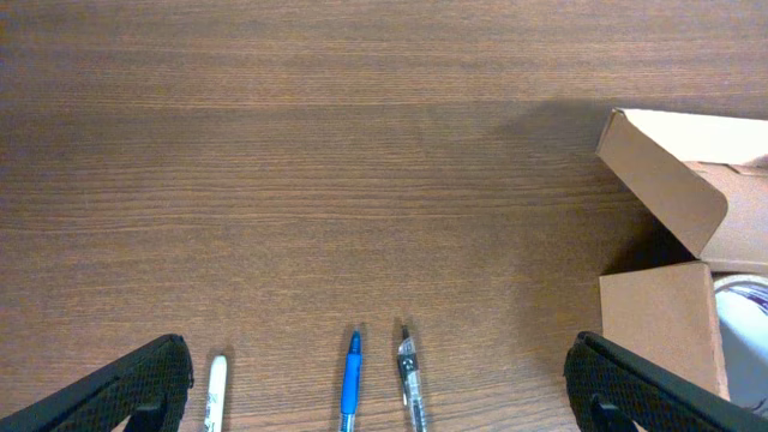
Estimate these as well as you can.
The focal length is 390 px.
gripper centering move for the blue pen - left 2.4 cm, down 16.1 cm
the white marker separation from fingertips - 23.4 cm
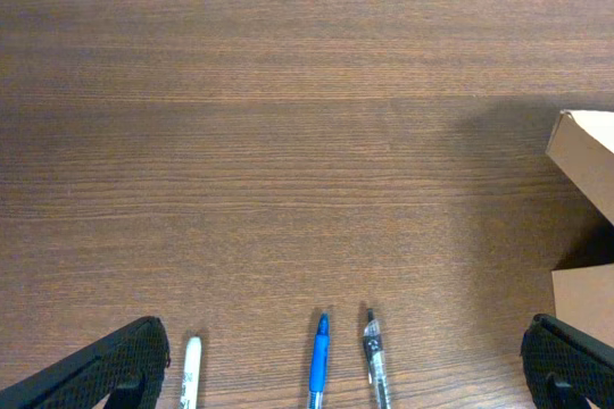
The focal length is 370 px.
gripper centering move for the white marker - left 12.1 cm, down 17.0 cm
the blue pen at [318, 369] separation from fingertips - 20.6 cm
